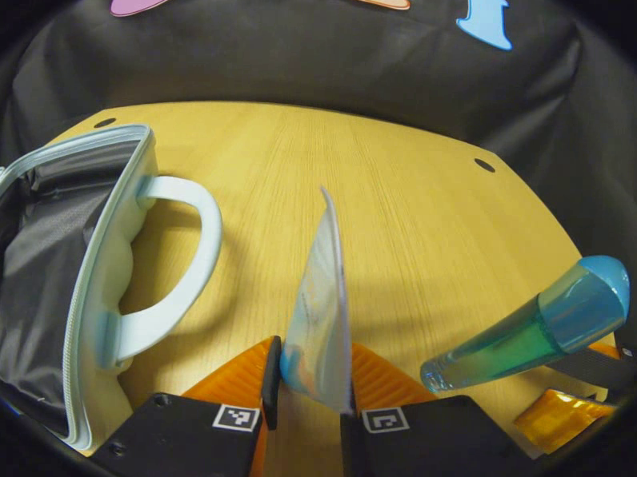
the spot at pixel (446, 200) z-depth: 12.2 in
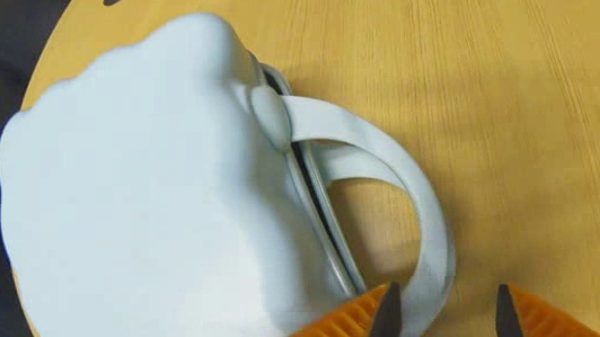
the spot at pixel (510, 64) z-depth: 11.1 in
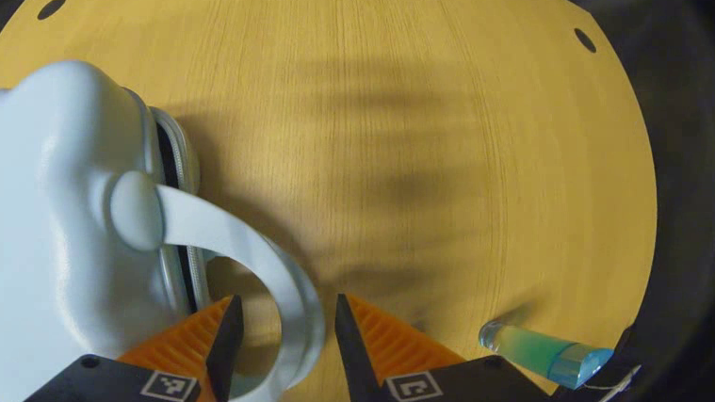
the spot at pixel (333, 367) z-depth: 8.2 in
